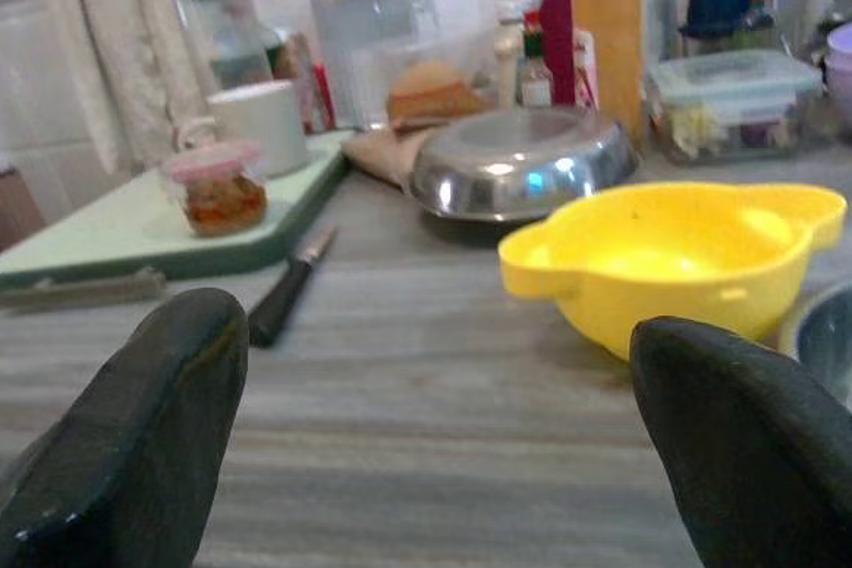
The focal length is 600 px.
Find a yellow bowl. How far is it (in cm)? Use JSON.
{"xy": [673, 256], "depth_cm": 28.9}
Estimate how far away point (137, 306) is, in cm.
42.0
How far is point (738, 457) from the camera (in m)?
0.072
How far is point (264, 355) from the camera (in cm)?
32.6
